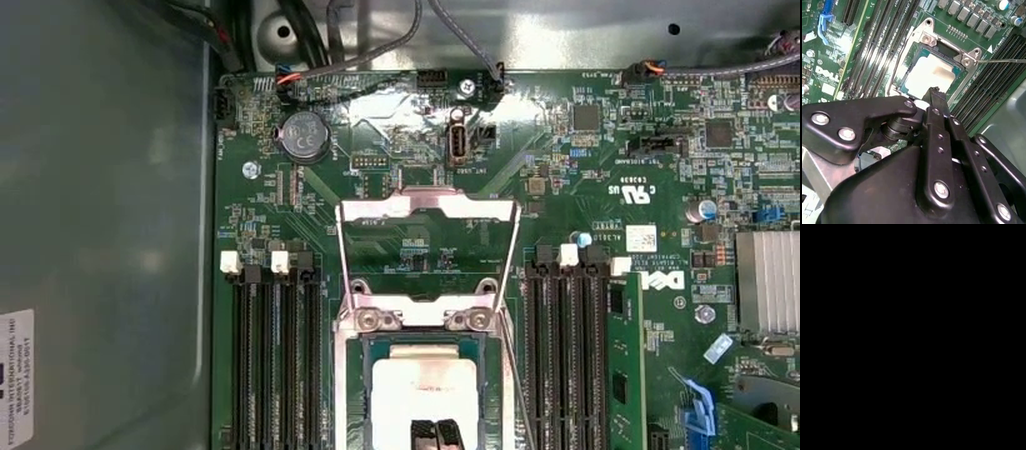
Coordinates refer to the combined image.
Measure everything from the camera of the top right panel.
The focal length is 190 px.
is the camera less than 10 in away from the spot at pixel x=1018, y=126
Yep
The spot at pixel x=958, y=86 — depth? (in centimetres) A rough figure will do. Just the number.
20
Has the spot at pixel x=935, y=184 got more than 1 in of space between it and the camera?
Yep
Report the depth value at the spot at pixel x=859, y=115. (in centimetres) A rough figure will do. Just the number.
9
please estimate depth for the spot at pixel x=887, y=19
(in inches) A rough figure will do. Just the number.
7
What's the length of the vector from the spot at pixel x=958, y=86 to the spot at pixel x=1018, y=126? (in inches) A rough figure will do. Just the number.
3
